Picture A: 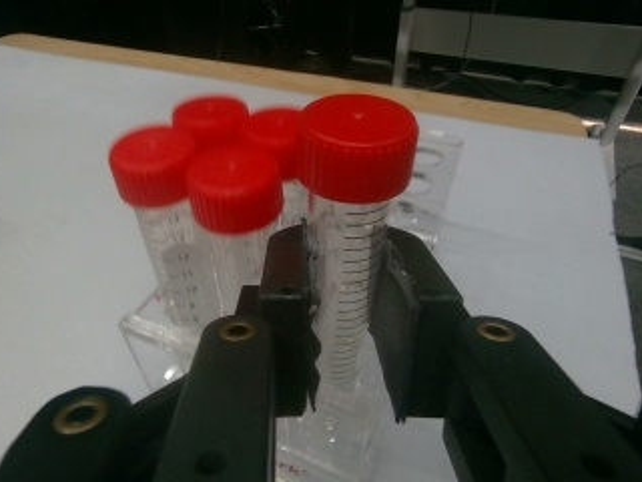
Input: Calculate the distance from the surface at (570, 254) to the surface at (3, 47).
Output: 26.7 inches
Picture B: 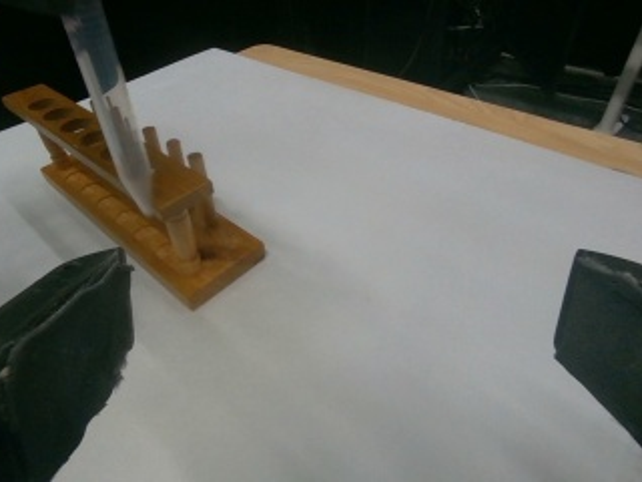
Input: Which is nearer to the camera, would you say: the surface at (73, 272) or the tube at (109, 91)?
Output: The surface at (73, 272)
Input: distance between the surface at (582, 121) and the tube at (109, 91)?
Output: 73.6 inches
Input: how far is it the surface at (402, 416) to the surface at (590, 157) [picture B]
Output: 13.4 inches
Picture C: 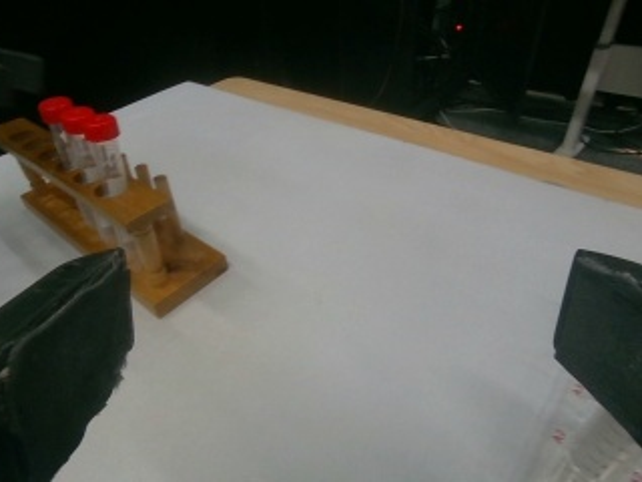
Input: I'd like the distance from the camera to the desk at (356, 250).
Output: 14.0 inches
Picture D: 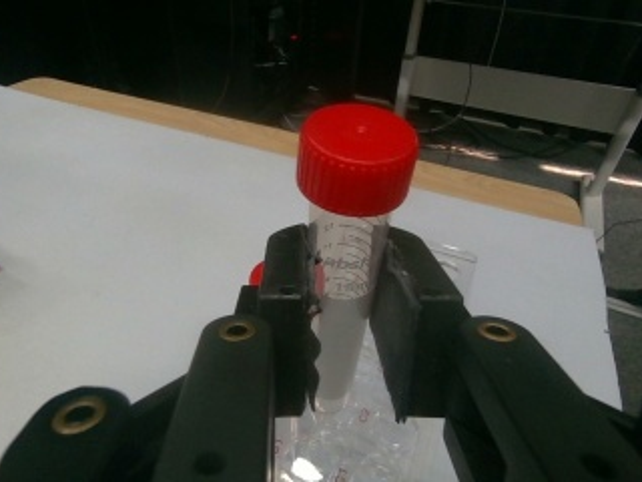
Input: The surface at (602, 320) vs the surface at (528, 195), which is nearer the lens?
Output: The surface at (602, 320)
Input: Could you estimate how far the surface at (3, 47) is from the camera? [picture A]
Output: 21.4 inches
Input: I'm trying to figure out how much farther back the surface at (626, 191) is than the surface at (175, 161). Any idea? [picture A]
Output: 51.0 inches
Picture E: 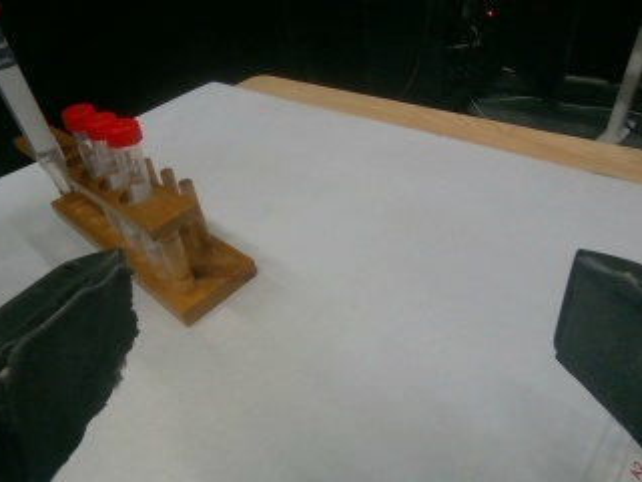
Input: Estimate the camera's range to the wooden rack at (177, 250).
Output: 11.0 inches
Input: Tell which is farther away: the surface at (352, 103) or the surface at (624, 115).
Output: The surface at (624, 115)
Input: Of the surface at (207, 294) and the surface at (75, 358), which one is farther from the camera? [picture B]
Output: The surface at (207, 294)
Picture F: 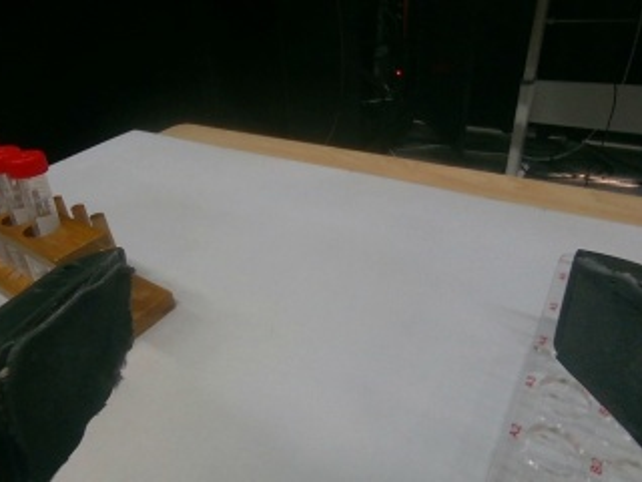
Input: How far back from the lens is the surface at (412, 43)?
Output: 80.1 inches
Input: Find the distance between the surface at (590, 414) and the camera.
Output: 9.0 inches
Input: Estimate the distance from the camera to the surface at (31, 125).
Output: 40.9 inches
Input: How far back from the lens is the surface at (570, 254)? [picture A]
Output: 10.3 inches
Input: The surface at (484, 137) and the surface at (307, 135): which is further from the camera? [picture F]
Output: The surface at (484, 137)
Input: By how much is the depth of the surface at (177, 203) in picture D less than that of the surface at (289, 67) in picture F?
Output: 47.4 inches
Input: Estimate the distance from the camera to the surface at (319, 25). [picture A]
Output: 74.9 inches
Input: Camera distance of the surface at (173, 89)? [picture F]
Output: 56.4 inches
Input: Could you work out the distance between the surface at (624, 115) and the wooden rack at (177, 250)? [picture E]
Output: 66.5 inches
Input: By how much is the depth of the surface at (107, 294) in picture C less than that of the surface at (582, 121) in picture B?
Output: 62.9 inches
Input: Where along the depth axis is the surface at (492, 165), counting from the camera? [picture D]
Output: 70.7 inches
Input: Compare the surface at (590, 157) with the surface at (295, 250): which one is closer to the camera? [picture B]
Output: The surface at (295, 250)
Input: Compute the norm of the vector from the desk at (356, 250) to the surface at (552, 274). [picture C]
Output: 5.7 inches
